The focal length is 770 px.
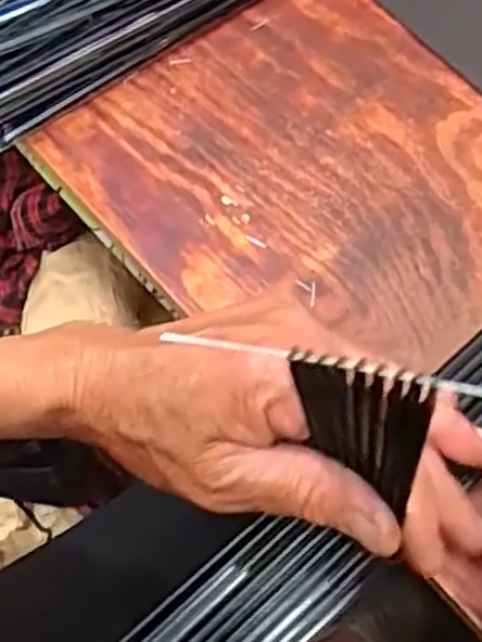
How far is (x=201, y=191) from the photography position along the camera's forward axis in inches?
14.98

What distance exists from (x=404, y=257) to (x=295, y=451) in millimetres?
125

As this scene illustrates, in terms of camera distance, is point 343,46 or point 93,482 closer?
point 93,482

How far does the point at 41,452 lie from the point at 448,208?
21.5 centimetres

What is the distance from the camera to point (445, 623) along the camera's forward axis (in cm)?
93.6

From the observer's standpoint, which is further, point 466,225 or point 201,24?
point 201,24

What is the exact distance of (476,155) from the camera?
38.0 cm

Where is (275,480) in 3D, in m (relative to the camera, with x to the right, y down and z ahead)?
(0.011, 0.053, 0.265)

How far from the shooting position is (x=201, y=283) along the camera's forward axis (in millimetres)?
359

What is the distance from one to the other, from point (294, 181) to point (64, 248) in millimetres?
345

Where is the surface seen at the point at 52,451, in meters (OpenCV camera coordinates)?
(-0.080, 0.055, 0.325)

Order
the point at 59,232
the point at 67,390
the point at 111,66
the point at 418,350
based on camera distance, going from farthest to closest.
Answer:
the point at 59,232 → the point at 111,66 → the point at 418,350 → the point at 67,390

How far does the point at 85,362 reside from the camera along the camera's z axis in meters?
0.292

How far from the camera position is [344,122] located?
0.395 meters

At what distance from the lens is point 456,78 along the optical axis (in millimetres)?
404

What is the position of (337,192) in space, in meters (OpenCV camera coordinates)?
(0.047, -0.063, 0.375)

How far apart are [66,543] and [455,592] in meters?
0.317

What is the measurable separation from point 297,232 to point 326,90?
0.303 feet

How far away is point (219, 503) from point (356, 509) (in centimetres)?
4.6

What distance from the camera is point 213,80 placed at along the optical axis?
41.7 cm

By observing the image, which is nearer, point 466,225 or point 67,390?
point 67,390

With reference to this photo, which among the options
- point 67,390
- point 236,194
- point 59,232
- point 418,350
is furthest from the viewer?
point 59,232

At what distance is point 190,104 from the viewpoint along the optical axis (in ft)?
1.338
